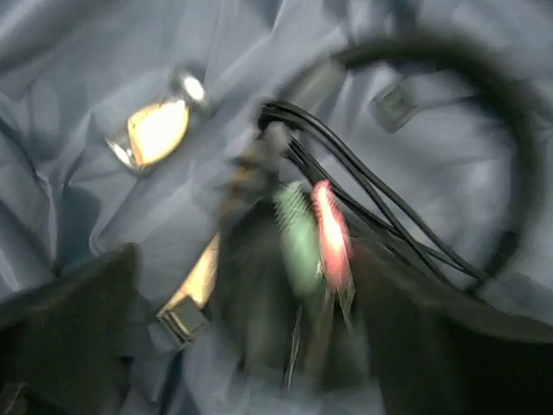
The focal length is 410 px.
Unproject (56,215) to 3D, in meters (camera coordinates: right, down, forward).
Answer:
(-0.164, 0.006, 0.301)

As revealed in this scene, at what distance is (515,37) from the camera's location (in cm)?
25.4

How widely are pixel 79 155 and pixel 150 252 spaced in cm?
9.9

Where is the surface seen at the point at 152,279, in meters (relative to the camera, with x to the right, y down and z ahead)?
(-0.092, 0.053, 0.302)

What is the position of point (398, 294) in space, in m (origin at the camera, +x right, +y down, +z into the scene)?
(0.028, 0.020, 0.096)

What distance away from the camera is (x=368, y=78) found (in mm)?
300

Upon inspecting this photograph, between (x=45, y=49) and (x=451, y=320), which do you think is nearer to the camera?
(x=451, y=320)

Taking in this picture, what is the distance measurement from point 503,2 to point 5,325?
30.0cm

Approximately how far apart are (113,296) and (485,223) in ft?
0.799

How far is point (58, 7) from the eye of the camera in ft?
0.894

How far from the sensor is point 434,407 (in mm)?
78

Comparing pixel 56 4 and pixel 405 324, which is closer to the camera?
pixel 405 324

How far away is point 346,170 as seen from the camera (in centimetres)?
29.4

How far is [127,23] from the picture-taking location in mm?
305

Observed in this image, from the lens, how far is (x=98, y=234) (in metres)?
0.308

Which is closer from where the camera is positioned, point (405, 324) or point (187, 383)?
point (405, 324)

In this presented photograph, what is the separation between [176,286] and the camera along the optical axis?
11.77 inches

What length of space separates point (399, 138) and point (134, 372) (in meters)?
0.257

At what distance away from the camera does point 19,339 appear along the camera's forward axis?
72 millimetres

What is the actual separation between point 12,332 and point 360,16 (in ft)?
0.972

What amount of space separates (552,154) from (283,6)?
0.716ft
